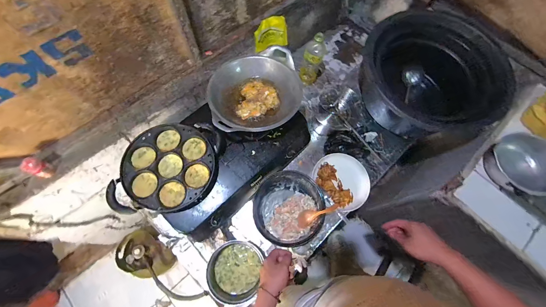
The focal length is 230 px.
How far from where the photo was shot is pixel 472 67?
92.5 centimetres

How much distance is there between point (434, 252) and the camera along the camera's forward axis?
0.485 meters

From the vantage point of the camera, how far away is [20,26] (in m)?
0.486

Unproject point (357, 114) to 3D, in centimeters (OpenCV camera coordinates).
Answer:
(37.4, -17.3, 102.9)

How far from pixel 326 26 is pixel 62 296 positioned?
2049 millimetres

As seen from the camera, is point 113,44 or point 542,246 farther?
point 542,246

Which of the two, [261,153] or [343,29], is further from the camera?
[343,29]

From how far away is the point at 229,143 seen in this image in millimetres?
805

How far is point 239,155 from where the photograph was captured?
2.649 feet

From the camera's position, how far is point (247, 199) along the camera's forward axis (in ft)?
2.678

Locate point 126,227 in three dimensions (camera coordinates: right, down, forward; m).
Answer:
(-0.838, 0.424, 1.327)

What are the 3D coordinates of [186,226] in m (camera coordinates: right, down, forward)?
(-0.270, 0.228, 0.725)

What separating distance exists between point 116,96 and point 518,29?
5.034 feet

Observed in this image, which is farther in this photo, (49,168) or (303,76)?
(303,76)

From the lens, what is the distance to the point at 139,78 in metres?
0.786

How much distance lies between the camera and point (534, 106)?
836 millimetres

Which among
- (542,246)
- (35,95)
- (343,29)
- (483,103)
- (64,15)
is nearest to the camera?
(64,15)

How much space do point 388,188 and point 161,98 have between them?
1.487 meters

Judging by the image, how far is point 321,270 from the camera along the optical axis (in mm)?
1378

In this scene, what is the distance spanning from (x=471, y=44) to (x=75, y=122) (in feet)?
4.847

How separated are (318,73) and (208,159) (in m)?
0.650

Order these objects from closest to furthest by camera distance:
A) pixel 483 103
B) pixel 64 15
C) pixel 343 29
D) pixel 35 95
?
pixel 64 15 < pixel 35 95 < pixel 483 103 < pixel 343 29

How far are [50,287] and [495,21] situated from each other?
256.6 centimetres
